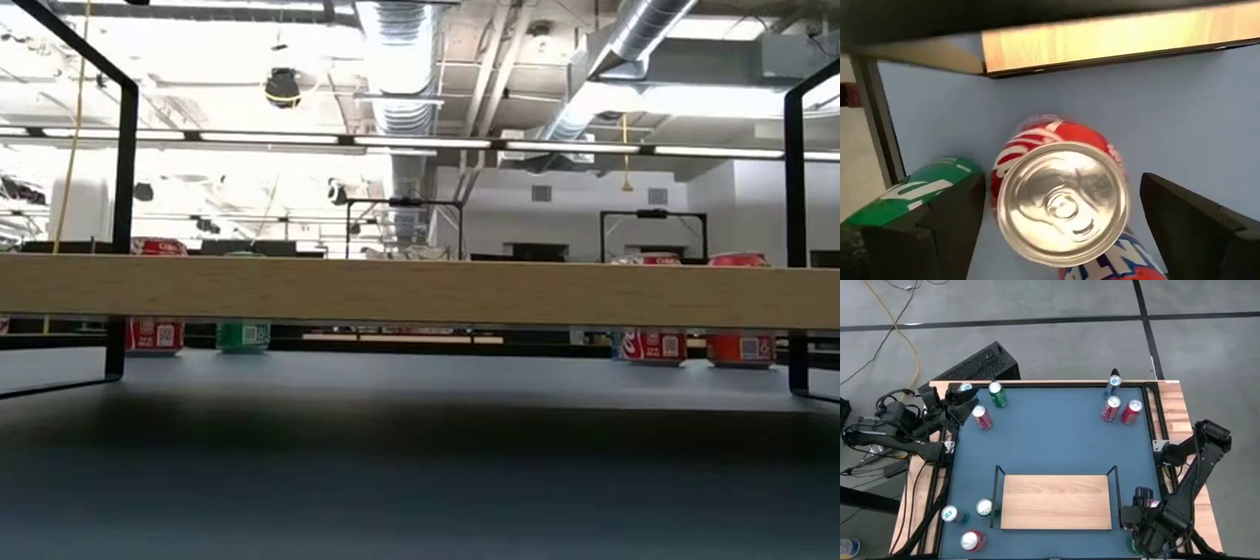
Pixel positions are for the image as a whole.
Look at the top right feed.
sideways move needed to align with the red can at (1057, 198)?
5 millimeters to the left
